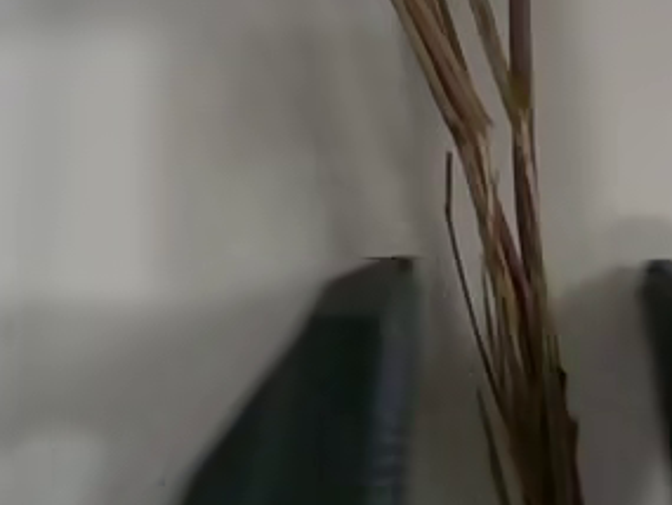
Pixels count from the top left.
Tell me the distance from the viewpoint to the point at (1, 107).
11.6cm

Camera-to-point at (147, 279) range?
10.8cm

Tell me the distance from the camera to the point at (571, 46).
11.5cm

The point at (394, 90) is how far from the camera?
10.9cm

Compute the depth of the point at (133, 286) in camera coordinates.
10.8cm

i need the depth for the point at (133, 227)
11.0cm

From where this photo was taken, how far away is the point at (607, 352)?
10.4cm

